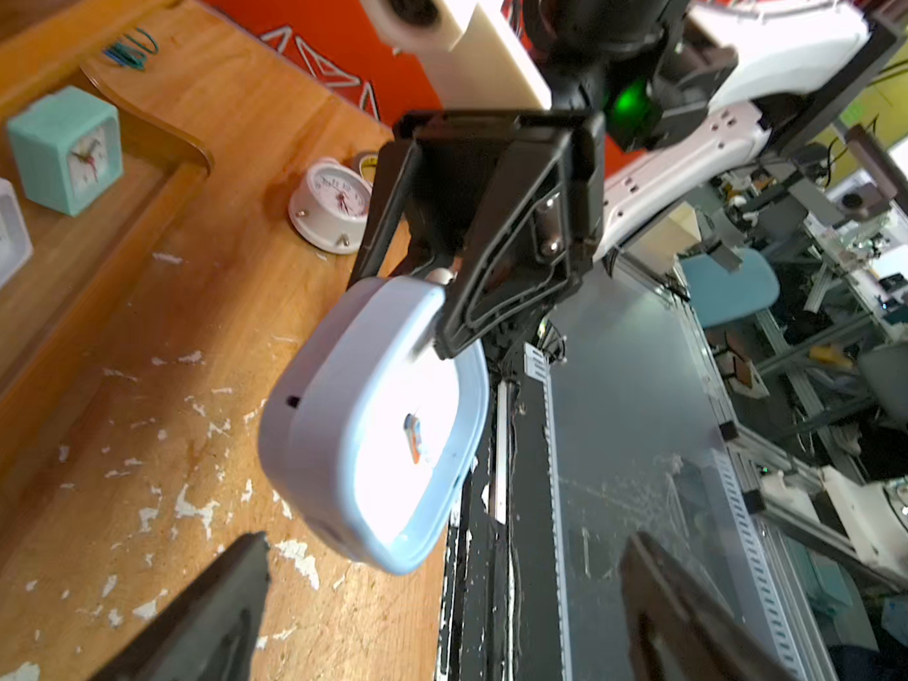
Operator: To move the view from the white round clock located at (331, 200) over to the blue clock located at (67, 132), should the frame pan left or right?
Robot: left
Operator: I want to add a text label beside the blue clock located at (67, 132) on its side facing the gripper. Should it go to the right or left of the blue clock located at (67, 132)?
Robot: right
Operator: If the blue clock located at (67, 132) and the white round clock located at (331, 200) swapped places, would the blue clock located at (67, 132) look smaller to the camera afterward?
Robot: yes
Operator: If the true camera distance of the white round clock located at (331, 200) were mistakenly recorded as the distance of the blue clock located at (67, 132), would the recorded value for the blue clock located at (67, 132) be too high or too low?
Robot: too high
